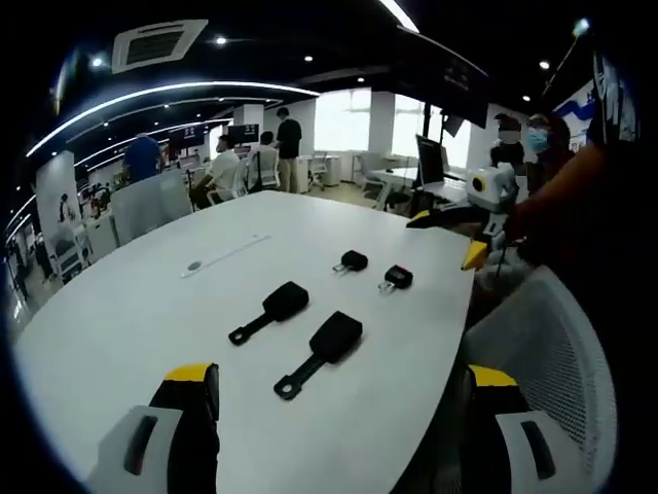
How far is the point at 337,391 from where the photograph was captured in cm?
24.3

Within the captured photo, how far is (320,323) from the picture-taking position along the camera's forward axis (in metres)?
0.346

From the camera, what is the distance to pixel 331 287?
1.418 ft

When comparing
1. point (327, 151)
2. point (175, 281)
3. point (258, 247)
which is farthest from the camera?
point (327, 151)

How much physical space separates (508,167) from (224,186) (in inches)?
97.95

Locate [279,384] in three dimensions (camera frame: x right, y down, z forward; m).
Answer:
(-0.078, 0.155, 0.243)

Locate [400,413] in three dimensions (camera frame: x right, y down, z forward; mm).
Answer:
(75, 183, 214)

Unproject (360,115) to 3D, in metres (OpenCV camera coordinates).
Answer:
(0.474, -3.313, 4.036)

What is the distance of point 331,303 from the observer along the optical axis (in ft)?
1.287

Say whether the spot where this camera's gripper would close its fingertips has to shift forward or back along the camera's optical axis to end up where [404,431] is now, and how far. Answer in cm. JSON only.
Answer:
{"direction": "forward", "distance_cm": 7.6}

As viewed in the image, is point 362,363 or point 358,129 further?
point 358,129

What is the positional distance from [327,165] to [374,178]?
258.5 cm

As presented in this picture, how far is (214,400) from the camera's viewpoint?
0.071 metres

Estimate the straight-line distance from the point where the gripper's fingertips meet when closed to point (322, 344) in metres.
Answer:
0.182

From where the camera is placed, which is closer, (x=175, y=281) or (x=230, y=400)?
(x=230, y=400)

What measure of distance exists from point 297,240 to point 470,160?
394.3 centimetres

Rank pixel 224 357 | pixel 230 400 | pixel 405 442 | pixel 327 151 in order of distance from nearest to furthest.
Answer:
pixel 405 442 < pixel 230 400 < pixel 224 357 < pixel 327 151

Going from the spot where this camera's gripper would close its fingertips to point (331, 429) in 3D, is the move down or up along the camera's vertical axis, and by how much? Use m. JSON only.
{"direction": "down", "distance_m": 0.131}

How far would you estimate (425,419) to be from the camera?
20.3 centimetres

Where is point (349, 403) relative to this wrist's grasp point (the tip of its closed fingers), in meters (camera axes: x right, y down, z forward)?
(0.009, 0.113, 0.112)

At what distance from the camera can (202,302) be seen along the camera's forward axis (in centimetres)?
36.7

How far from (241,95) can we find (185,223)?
17.795 ft

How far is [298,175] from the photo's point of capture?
3543 millimetres

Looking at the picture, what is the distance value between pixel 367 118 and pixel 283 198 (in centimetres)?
417.0

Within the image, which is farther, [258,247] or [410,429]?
[258,247]

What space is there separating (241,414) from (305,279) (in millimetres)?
299

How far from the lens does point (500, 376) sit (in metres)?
0.073
